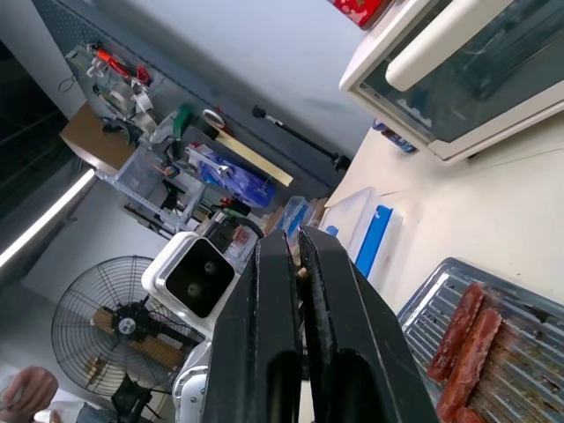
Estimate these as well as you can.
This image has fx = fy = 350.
The distance from the camera to the point at (402,315) is 363 millimeters.
Measured from the camera, the point at (559,115) is 350 millimeters away.
In the real scene, the point at (546,177) and the point at (231,221) are separated by 296 millimeters, point to point.
From the viewpoint of this photo, the point at (546,177) is 323 millimeters away.
The scene depth at the point at (400,217) is 503 millimeters.
